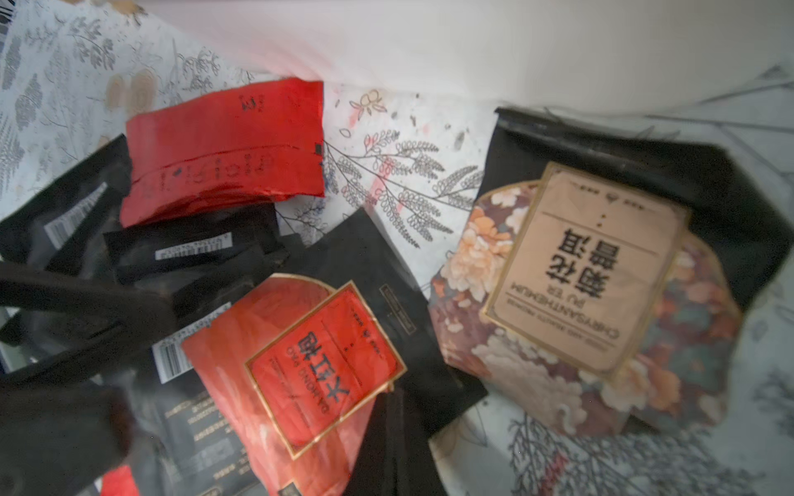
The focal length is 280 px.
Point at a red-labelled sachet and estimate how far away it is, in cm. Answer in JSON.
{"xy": [221, 150], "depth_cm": 11.8}
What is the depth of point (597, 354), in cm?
7.6
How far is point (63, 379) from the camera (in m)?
0.094
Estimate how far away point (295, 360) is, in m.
0.105
